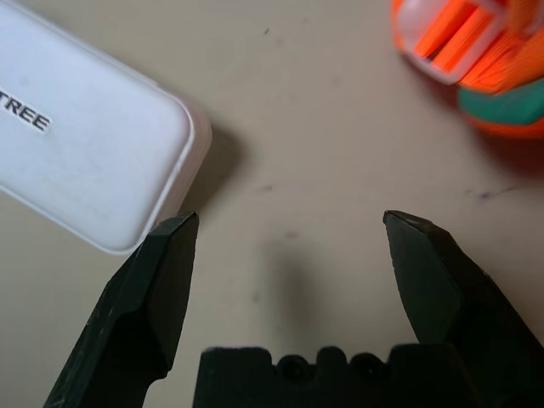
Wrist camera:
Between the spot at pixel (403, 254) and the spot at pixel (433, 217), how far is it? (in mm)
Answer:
Approx. 55 mm
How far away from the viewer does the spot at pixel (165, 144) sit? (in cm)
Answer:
Approx. 16.8 cm
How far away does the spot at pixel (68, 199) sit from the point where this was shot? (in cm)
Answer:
Approx. 17.5 cm
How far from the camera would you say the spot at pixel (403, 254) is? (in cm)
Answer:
Approx. 11.0 cm
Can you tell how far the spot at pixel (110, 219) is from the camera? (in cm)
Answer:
Approx. 17.2 cm
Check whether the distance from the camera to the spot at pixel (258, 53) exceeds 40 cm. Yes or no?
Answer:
No
